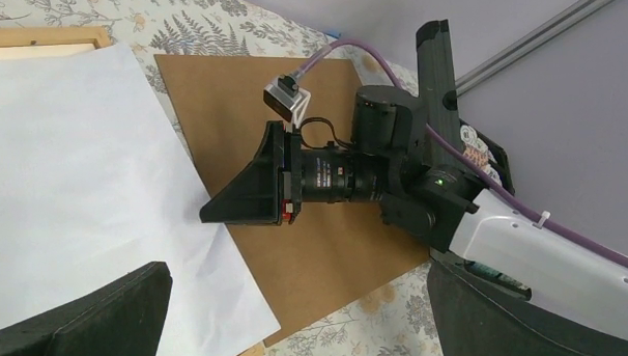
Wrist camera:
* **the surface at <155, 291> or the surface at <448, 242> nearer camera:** the surface at <155, 291>
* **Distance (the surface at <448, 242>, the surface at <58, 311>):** 369 millimeters
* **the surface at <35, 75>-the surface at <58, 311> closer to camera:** the surface at <58, 311>
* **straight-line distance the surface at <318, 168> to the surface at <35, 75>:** 303 millimeters
